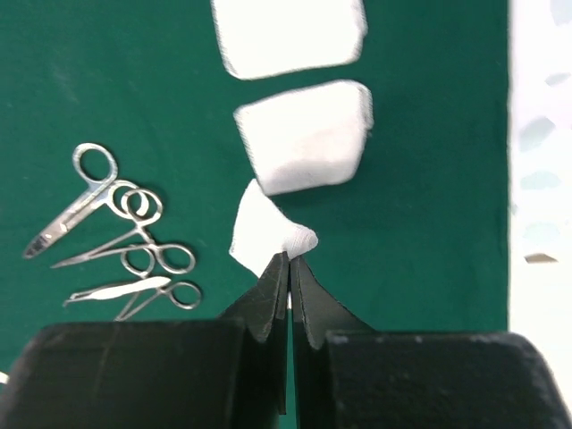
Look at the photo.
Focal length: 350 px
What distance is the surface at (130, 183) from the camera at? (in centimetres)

~22.3 centimetres

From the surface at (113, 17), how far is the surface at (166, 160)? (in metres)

~0.077 metres

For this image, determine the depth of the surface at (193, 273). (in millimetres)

~251 millimetres

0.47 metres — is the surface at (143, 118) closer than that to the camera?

yes

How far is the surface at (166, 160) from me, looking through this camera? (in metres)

~0.212 metres

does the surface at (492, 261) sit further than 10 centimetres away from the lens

yes

